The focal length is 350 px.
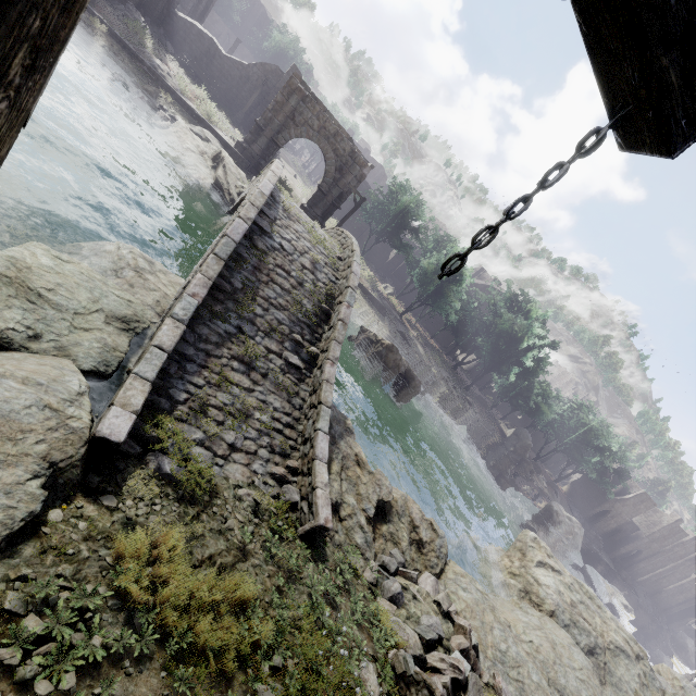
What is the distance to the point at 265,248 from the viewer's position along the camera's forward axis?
9.71 m

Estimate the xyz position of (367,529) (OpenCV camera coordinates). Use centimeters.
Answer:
(44, 422, 810)

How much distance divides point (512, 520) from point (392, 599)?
26.5 metres

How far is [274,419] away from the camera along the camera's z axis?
7816mm

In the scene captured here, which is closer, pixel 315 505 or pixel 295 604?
pixel 295 604

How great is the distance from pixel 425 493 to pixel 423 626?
36.8 feet

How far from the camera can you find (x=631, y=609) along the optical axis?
39.9 meters

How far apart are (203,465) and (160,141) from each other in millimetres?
18379

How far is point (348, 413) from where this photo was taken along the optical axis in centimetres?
1532

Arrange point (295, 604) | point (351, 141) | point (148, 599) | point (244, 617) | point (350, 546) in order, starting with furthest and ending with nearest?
point (351, 141) → point (350, 546) → point (295, 604) → point (244, 617) → point (148, 599)

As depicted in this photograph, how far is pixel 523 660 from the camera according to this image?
848 centimetres

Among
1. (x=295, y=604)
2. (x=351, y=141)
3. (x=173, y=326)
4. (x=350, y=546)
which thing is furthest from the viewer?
(x=351, y=141)

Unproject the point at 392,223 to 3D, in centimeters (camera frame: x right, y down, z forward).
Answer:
(441, -1248, 3488)

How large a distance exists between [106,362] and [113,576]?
3.47 m

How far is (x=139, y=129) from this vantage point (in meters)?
17.0

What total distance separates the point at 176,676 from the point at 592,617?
686 inches

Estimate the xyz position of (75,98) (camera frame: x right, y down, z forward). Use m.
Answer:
(-11.79, -10.80, 15.06)

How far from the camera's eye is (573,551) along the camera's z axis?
120 ft

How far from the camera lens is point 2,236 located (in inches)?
284

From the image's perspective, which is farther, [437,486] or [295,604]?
[437,486]

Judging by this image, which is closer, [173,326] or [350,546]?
[173,326]

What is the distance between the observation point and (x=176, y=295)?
26.9 ft

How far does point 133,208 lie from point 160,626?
1391cm
